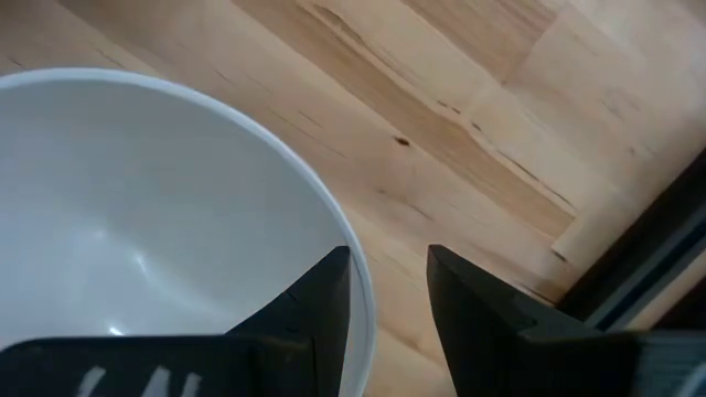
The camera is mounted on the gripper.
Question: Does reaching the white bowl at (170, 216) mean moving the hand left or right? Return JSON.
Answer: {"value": "left"}

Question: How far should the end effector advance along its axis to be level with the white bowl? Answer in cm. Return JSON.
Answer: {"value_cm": 6.0}

